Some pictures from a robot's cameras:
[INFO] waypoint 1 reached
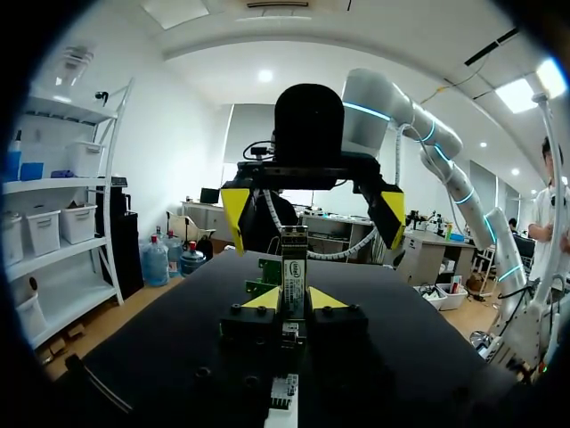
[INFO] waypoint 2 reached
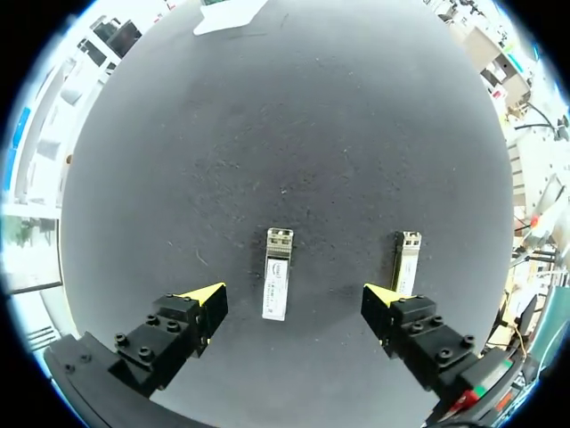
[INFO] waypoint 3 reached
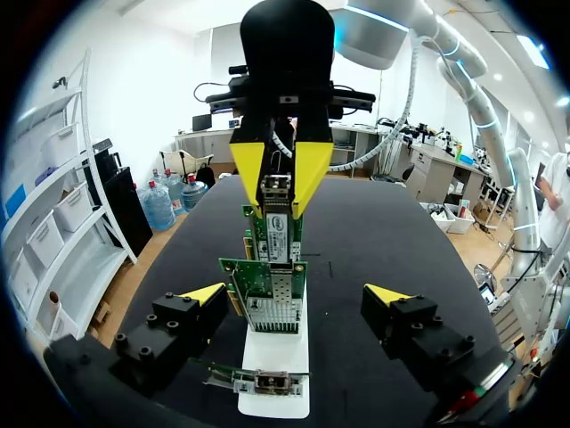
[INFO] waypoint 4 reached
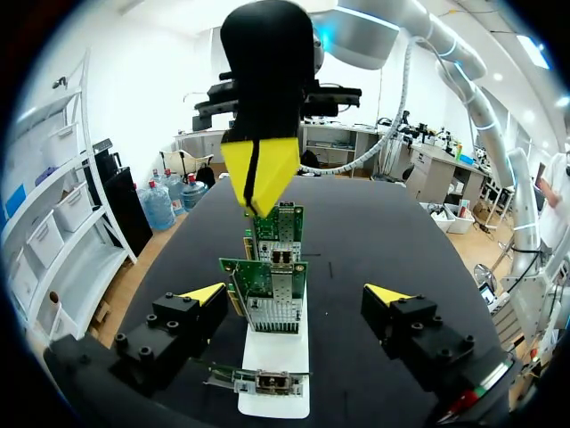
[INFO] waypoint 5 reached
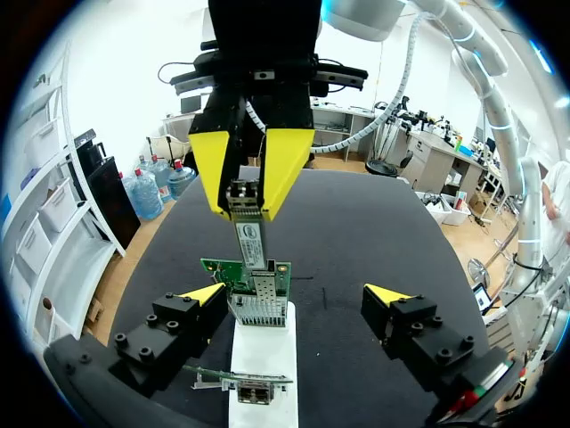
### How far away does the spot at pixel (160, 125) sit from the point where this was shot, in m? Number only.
1.836

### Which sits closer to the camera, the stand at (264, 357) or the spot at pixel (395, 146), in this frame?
stand at (264, 357)

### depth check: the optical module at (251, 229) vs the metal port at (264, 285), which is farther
metal port

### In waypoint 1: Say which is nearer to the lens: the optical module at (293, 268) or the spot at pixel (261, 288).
optical module at (293, 268)

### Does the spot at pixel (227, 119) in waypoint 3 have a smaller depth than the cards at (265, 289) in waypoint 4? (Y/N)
N

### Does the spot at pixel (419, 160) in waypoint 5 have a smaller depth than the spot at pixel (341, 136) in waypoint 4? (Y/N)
Y

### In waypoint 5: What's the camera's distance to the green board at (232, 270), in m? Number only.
0.129

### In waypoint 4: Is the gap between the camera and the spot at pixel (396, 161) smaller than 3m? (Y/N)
Y

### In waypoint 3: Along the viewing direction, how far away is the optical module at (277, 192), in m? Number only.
0.110

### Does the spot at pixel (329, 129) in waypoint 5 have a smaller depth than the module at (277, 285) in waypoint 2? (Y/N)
N

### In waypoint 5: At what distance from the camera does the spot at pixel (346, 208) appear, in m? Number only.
0.426

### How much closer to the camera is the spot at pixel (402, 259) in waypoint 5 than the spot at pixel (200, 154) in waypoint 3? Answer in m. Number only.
2.592

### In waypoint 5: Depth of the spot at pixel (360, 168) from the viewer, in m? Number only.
2.478

